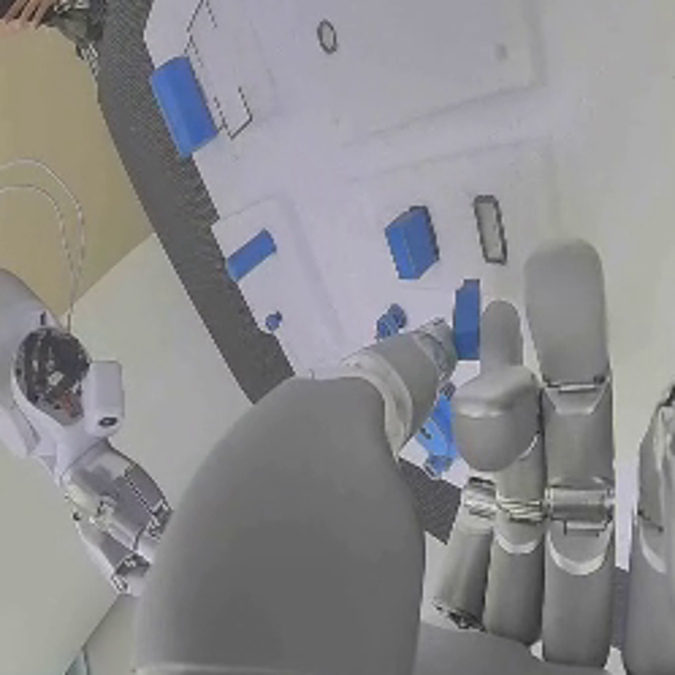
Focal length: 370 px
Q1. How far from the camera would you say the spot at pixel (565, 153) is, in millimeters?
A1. 102 millimeters.

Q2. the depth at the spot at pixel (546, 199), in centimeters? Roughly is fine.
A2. 11 centimeters.

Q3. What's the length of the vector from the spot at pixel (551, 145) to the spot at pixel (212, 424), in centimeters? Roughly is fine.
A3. 151 centimeters.

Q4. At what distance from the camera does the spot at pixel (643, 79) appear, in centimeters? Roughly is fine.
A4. 7 centimeters.

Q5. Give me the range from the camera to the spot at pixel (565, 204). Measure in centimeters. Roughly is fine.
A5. 11 centimeters.

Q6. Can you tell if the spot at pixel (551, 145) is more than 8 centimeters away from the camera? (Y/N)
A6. Y.

